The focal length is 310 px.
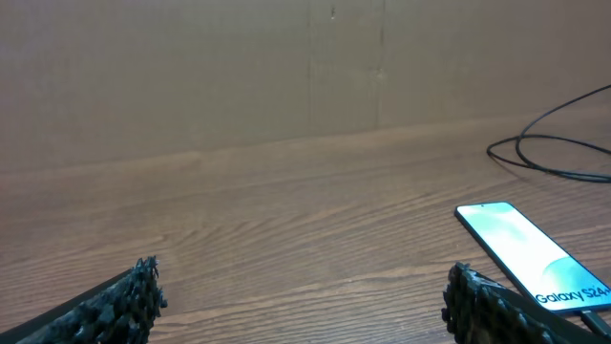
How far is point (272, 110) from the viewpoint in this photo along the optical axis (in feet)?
1.965

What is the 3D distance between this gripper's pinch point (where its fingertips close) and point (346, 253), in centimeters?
26.2

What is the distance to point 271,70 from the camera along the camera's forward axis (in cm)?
56.7

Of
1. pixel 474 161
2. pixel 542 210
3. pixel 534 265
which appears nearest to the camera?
pixel 534 265

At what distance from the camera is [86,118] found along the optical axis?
534mm

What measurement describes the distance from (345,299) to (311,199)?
0.174 metres

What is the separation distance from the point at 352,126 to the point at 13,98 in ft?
1.950

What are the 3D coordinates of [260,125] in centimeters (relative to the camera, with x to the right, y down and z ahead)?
(-9.0, -9.2, 60.7)

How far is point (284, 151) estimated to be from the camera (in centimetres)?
58.8

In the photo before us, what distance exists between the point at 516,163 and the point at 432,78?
9.48 inches

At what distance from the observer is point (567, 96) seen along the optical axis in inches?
29.23

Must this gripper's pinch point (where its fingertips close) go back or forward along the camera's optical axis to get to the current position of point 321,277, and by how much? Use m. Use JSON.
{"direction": "forward", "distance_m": 0.223}

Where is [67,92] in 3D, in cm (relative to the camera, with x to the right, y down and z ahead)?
(-39.9, -13.5, 51.2)

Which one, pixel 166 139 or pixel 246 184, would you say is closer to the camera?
pixel 246 184

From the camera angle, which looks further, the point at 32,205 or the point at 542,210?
the point at 32,205

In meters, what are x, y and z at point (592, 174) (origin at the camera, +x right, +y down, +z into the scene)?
(0.443, 0.002, 0.474)

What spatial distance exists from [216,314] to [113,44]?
0.461 metres

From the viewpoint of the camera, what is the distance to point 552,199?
42.1 centimetres

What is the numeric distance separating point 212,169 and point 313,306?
12.69 inches

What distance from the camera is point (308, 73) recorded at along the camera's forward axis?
58.3cm

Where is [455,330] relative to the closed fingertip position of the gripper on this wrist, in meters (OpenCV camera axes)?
(0.048, 0.015, 0.001)

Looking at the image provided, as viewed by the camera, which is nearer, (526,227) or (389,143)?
(526,227)

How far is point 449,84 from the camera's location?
2.158 feet

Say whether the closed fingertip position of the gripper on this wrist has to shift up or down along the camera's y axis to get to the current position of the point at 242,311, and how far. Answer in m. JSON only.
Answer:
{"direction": "down", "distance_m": 0.095}

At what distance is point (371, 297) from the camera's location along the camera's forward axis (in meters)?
0.294

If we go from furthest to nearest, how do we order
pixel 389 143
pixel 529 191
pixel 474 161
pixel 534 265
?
pixel 389 143 → pixel 474 161 → pixel 529 191 → pixel 534 265

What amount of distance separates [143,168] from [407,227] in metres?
0.449
